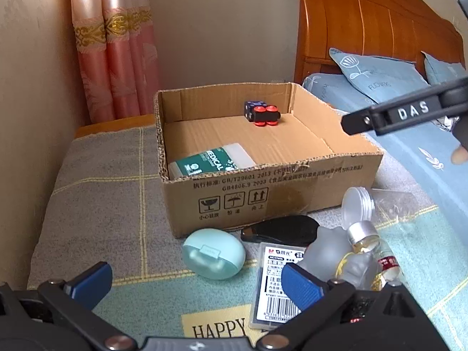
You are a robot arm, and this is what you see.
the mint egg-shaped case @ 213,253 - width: 5.9cm
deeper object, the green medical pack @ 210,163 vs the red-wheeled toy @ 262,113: The red-wheeled toy
